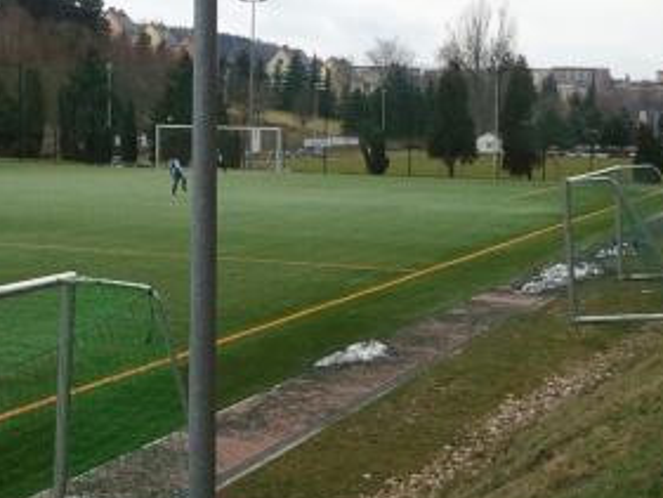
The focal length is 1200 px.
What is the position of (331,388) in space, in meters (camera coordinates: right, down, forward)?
(0.00, 1.59, 13.78)

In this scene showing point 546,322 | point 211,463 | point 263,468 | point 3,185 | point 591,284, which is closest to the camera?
point 211,463

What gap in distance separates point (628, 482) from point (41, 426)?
640 centimetres

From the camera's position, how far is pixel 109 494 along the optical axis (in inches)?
391

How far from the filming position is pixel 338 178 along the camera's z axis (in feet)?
210

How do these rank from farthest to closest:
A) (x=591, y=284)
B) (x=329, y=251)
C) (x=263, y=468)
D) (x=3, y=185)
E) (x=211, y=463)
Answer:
(x=3, y=185) → (x=329, y=251) → (x=591, y=284) → (x=263, y=468) → (x=211, y=463)

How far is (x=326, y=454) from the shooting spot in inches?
439

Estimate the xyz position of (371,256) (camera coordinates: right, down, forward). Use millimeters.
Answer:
(889, 156, 26792)

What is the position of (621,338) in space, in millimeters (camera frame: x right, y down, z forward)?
(4018, 1241, 16768)

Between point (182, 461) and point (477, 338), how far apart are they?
7.02 meters

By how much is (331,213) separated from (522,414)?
83.8 feet

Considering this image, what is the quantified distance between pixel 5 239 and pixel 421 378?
16.9 m

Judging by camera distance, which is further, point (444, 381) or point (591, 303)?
point (591, 303)

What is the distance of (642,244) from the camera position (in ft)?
64.3

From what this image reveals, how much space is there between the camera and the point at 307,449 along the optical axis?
1131 centimetres

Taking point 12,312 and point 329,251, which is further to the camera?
point 329,251

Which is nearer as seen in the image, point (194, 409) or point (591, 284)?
point (194, 409)

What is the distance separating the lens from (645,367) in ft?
41.9

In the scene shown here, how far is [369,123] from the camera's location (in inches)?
3107

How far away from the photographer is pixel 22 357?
46.2 feet

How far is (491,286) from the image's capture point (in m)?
22.5

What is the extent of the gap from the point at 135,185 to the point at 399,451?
4291 centimetres

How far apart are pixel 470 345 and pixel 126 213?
2190 centimetres
